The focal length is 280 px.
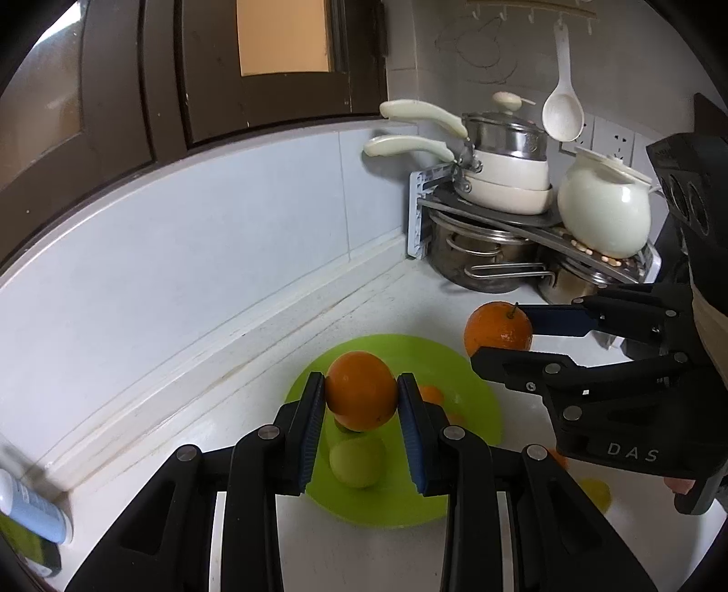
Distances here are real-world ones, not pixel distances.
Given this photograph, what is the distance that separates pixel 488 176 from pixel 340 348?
12.32 inches

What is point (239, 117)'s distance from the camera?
26.1 centimetres

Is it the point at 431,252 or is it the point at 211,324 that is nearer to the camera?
the point at 211,324

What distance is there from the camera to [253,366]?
336 mm

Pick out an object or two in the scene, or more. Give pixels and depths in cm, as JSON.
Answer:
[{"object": "green plate", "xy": [464, 378], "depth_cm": 28.5}, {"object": "white desk", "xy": [319, 328], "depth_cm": 38.6}, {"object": "yellow-green fruit", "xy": [357, 462], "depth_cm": 19.5}]

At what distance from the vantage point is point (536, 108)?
11.42 inches

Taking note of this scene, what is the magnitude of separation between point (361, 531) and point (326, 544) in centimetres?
3.4

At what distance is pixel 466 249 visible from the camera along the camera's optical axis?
38.0 centimetres

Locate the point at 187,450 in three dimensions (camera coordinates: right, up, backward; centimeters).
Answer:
(-5.2, -4.2, -6.4)

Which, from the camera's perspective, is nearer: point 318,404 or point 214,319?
point 318,404

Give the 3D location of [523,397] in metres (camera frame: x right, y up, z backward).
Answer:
(0.188, -0.103, -0.273)

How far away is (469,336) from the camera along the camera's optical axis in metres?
0.143

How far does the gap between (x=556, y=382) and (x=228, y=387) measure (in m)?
0.335

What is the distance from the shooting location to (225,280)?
288 millimetres

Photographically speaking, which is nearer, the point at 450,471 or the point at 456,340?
the point at 450,471

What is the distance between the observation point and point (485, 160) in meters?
0.331

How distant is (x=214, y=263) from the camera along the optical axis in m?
0.270

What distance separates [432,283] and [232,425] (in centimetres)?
36.4
